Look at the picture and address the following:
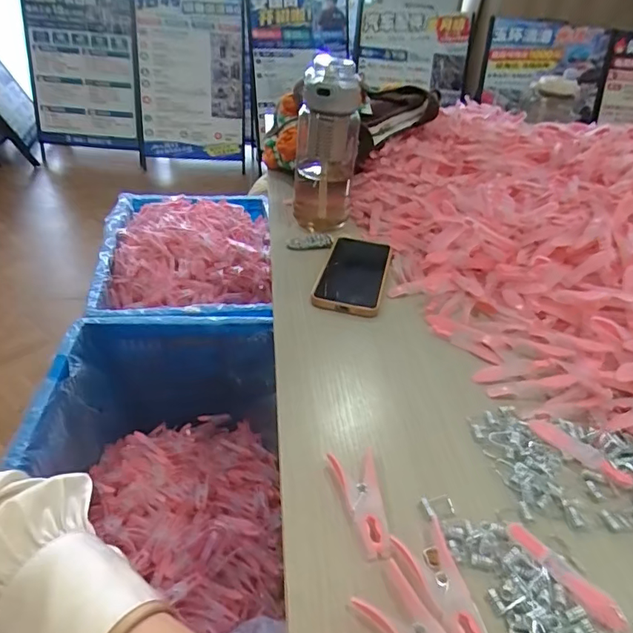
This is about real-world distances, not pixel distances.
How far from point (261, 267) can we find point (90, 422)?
55.7 centimetres

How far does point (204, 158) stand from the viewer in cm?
266.3

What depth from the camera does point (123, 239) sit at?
50.30 inches

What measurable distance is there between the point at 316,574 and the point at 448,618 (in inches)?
3.12

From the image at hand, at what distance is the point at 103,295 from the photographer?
1114mm

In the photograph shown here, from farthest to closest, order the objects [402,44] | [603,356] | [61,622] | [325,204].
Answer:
[402,44] → [325,204] → [603,356] → [61,622]

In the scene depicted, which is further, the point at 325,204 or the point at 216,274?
the point at 216,274

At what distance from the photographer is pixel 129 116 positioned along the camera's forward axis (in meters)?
2.46

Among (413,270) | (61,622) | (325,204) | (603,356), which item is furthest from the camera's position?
(325,204)

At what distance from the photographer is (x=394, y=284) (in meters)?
0.57

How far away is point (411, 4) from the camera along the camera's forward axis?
242.0 centimetres

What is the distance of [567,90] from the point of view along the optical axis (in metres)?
1.10

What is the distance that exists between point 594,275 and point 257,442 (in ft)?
2.36

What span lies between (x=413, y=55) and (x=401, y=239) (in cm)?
235.7

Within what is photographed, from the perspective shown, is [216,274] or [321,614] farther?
[216,274]

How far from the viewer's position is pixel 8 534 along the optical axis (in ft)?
0.88

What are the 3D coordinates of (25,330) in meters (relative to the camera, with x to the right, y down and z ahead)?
(-0.916, 0.043, 1.519)

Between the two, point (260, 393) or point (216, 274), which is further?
point (216, 274)

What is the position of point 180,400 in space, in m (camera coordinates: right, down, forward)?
(-0.296, 0.183, 1.051)

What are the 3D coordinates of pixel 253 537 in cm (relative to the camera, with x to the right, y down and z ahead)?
(-10.6, 37.4, 81.6)

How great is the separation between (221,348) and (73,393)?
0.988ft

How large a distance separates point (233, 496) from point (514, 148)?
2.504 ft

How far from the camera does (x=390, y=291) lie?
554 millimetres
